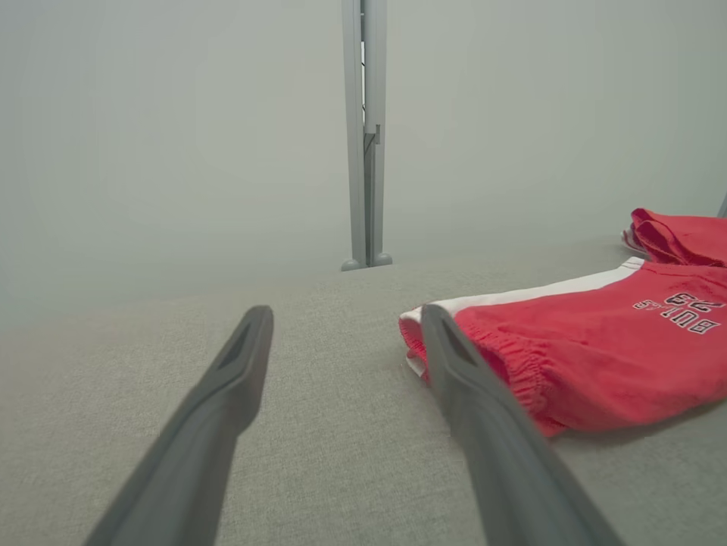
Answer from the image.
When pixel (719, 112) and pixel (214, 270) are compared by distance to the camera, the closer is pixel (214, 270).
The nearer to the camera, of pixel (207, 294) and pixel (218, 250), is pixel (207, 294).
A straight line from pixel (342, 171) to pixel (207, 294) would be 391 millimeters long.
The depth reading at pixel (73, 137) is 560 millimeters.
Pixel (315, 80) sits 629 millimeters from the camera.
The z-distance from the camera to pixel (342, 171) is 706 millimeters.
